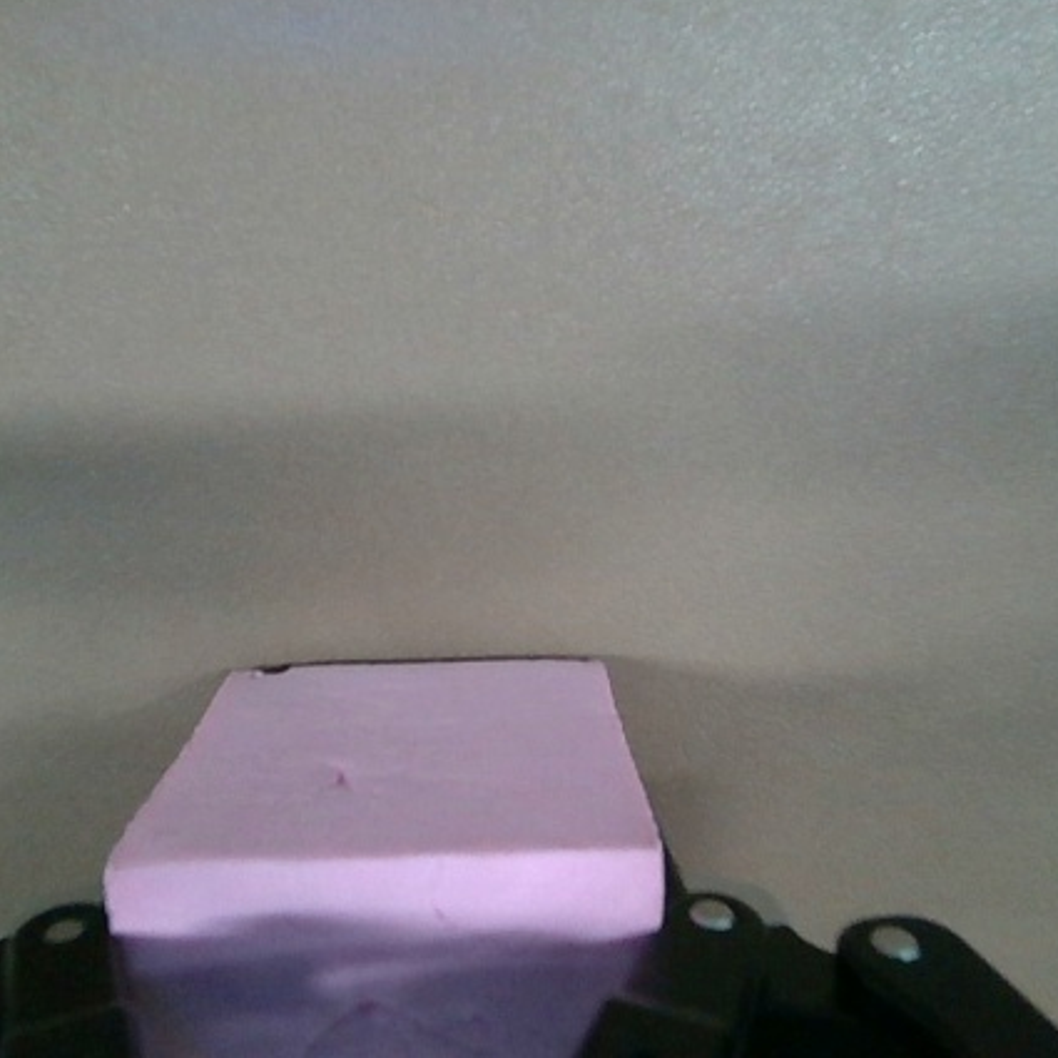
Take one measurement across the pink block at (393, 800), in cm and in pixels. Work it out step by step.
Physical size ≈ 6.1 cm
Opposite edges: (148, 800), (646, 800)
Size in pixels = 646 − 148 = 498 px
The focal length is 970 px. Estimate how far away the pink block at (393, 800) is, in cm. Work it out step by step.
Depth = focal length × physical size / size in pixels = 970 × 6.1 / 498 = 11.9 cm
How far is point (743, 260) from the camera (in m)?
0.153
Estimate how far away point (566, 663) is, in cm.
16.3
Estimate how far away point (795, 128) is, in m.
0.149
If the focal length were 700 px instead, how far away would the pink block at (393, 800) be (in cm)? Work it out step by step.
Depth = focal length × physical size / size in pixels = 700 × 6.1 / 498 = 8.6 cm
